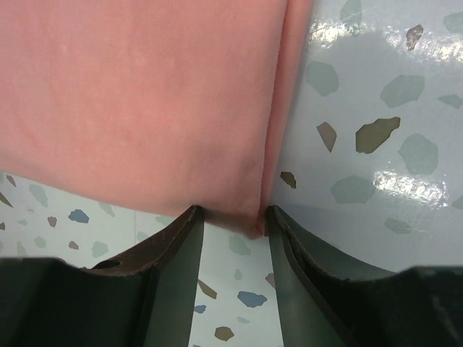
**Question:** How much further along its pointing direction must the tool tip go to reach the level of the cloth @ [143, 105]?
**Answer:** About 0.031 m

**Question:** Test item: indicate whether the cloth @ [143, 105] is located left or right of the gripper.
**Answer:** Left

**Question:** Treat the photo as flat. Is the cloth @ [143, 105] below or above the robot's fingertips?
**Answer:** Above

